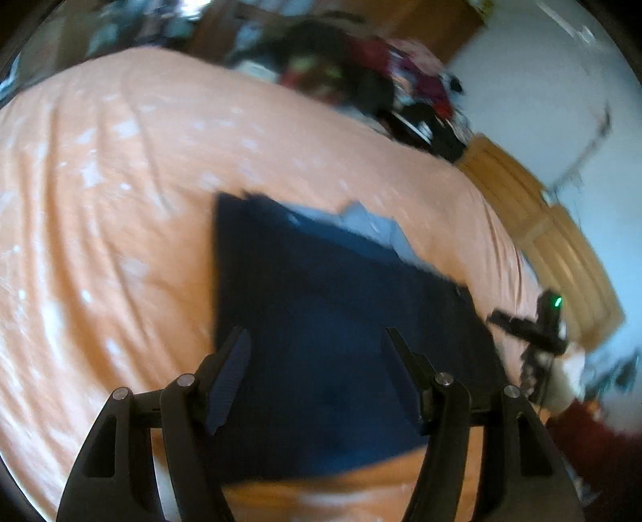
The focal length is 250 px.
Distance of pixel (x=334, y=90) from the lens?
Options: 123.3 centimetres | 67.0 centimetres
123.3 centimetres
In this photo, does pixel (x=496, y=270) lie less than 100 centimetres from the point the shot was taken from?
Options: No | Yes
Yes
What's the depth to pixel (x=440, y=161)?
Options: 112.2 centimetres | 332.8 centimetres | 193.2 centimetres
112.2 centimetres
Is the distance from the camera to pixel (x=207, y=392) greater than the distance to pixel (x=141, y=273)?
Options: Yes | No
No
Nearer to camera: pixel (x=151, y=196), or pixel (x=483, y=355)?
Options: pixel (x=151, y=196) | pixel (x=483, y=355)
pixel (x=151, y=196)
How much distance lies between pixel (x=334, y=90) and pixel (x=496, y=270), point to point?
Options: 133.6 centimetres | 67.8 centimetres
133.6 centimetres
